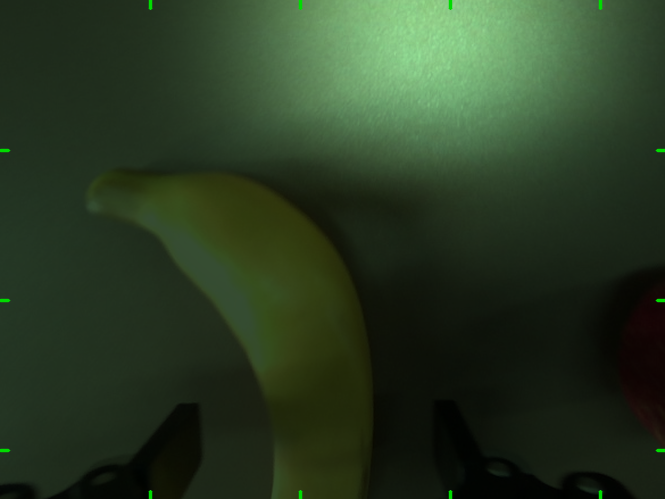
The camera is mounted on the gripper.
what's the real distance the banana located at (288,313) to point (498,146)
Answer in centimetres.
8.4 centimeters

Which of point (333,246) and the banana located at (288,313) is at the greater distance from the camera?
point (333,246)

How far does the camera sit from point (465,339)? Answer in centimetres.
15.5 centimeters

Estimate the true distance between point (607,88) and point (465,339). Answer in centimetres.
9.2 centimeters

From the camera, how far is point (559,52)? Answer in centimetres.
13.0 centimeters

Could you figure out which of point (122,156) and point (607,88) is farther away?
point (122,156)

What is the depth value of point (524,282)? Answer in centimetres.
14.8 centimeters

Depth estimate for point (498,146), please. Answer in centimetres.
13.8 centimeters

